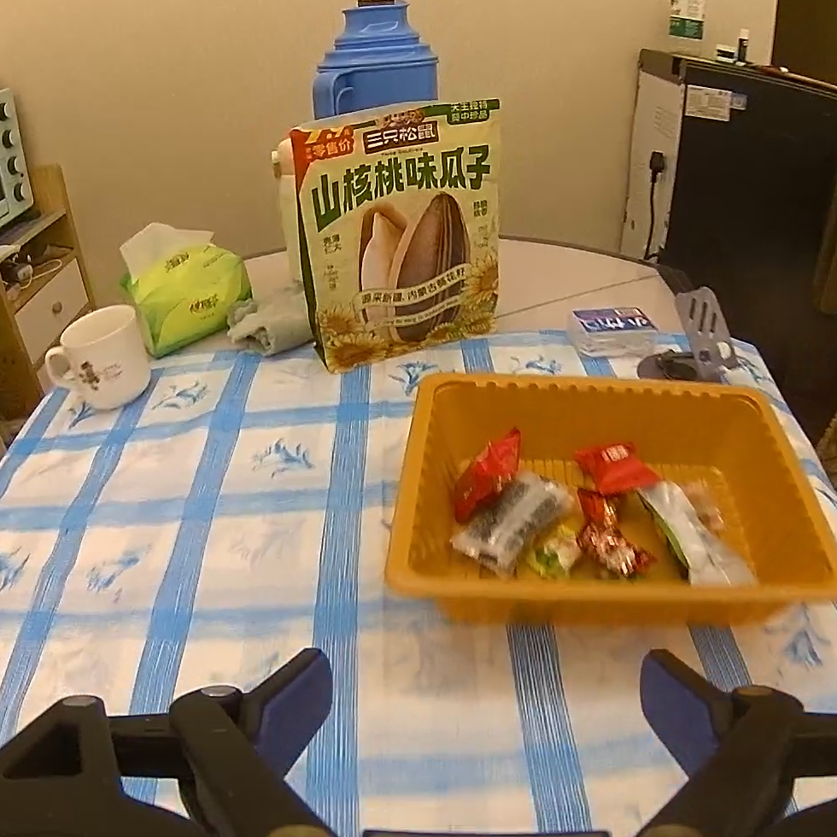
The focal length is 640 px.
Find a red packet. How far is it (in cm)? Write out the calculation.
Position in the image: (488, 484)
Opposite edges: (453, 510), (520, 440)
Apparent span = sqrt((520 - 453)**2 + (510 - 440)**2) = 97 px
Real span ~ 6.9 cm
Distance from the camera = focal length * real span / apparent span = 640 * 6.9 / 97 = 45.5 cm
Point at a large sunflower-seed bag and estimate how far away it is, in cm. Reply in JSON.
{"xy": [400, 238], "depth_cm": 54.1}
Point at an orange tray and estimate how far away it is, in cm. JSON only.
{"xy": [786, 468], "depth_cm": 41.4}
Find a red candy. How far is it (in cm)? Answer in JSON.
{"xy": [614, 544], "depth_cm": 40.9}
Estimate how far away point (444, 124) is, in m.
0.48
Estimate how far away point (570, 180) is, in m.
1.16
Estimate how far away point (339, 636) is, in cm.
38.3
